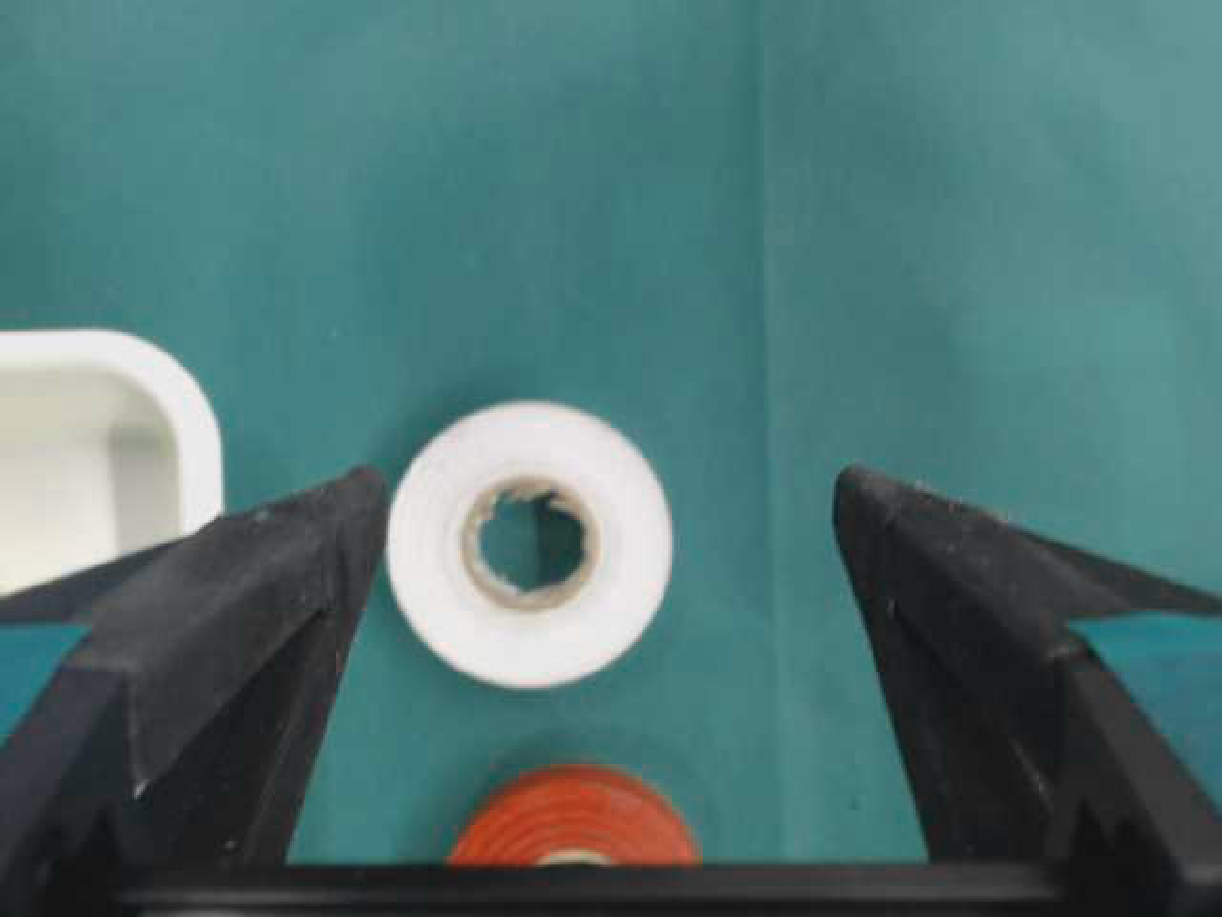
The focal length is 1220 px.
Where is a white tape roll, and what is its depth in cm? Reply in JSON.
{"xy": [541, 639], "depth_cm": 32.7}
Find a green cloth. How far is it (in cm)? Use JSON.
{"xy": [799, 239], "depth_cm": 34.3}
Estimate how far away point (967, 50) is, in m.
0.343
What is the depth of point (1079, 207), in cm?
34.4
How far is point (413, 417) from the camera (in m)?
0.343
